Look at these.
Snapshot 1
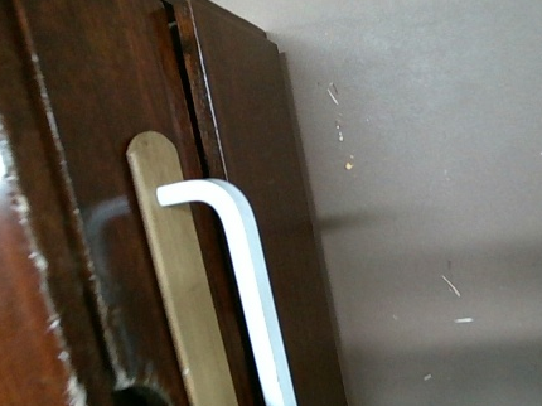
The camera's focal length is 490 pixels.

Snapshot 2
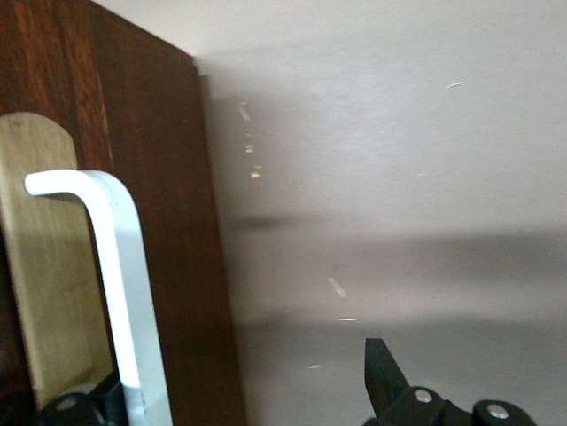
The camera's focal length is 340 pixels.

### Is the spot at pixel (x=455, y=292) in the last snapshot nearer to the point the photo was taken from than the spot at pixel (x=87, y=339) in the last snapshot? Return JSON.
{"result": false}

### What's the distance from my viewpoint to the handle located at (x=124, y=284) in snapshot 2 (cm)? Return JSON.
{"result_cm": 11.4}

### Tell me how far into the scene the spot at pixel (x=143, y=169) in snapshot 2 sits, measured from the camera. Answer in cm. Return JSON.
{"result_cm": 18.3}

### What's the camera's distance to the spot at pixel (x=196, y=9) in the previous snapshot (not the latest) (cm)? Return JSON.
{"result_cm": 22.2}

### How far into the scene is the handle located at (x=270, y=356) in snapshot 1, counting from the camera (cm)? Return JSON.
{"result_cm": 17.4}

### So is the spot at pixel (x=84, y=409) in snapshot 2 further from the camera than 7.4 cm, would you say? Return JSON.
{"result": true}

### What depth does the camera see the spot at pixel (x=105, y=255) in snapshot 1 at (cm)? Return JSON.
{"result_cm": 15.4}

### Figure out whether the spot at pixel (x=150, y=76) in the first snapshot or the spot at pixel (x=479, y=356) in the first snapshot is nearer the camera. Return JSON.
{"result": "spot at pixel (x=150, y=76) in the first snapshot"}

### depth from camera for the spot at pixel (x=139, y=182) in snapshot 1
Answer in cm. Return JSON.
{"result_cm": 17.1}

